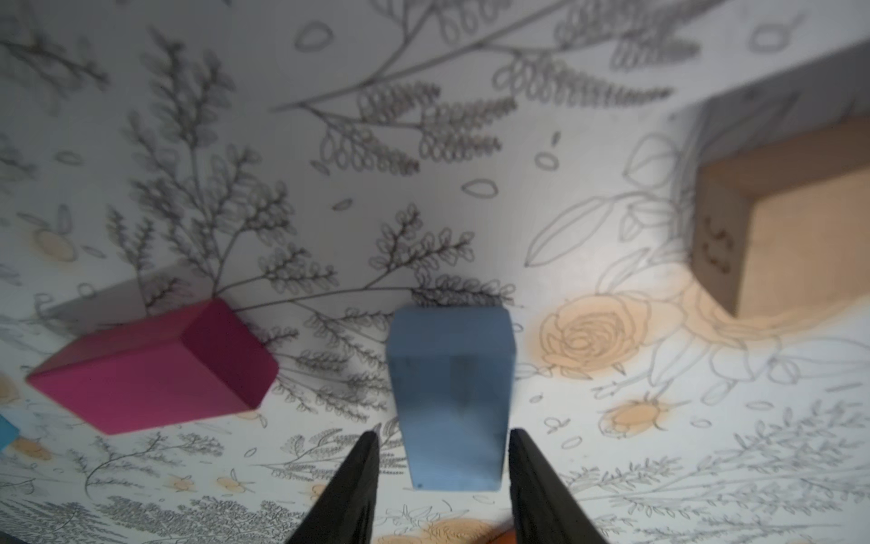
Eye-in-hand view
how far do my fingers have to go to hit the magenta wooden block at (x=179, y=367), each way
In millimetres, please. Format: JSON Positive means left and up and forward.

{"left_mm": 64, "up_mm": 34, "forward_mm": -5}

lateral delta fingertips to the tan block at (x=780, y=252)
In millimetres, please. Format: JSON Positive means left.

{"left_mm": -55}

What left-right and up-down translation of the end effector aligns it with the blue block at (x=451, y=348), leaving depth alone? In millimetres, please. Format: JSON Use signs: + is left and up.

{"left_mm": -3, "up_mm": 43}

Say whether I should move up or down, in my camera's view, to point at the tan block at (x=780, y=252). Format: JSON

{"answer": "up"}

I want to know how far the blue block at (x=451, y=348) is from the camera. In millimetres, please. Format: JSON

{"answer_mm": 68}

